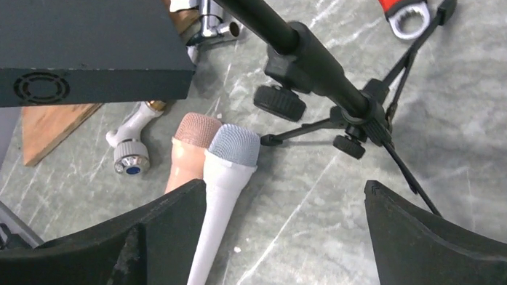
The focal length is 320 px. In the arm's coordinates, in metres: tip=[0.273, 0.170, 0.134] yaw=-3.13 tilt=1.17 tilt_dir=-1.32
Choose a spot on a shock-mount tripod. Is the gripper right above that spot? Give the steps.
Shock-mount tripod: pixel (302, 65)
Going straight down, the gripper lands at: (366, 200)
Offset right in the picture ≈ 0.026 m (as if seen from straight overhead; perspective puts the point's pixel left of the landing spot)
Offset up in the picture ≈ 0.042 m
Picture right, in the arm's axes = (cos(yaw), sin(yaw)) = (cos(-3.13), sin(-3.13)) = (-1.000, -0.012)
Picture up, in the arm's axes = (-sin(yaw), cos(yaw)) = (0.012, -1.000)
Move = offset right * picture right + offset up * picture up = 0.026 * (-1.000, -0.012) + 0.042 * (0.012, -1.000) = (-0.025, -0.042) m
Target = tip + move = (0.273, 0.170) + (-0.025, -0.042) = (0.248, 0.128) m
Length of the move = sqrt((-0.025)^2 + (-0.042)^2) = 0.049 m
Lined up (within 0.02 m)? 0.049 >= 0.02, so no
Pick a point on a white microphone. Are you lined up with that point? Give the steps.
White microphone: pixel (231, 155)
Going straight down, the gripper lands at: (366, 200)
Offset right in the picture ≈ -0.104 m
Offset up in the picture ≈ 0.039 m
Picture right, in the arm's axes = (cos(yaw), sin(yaw)) = (cos(-3.13), sin(-3.13)) = (-1.000, -0.012)
Picture up, in the arm's axes = (-sin(yaw), cos(yaw)) = (0.012, -1.000)
Move = offset right * picture right + offset up * picture up = -0.104 * (-1.000, -0.012) + 0.039 * (0.012, -1.000) = (0.104, -0.038) m
Target = tip + move = (0.273, 0.170) + (0.104, -0.038) = (0.377, 0.132) m
Length of the move = sqrt(0.104^2 + (-0.038)^2) = 0.111 m
Lined up (within 0.02 m)? 0.111 >= 0.02, so no
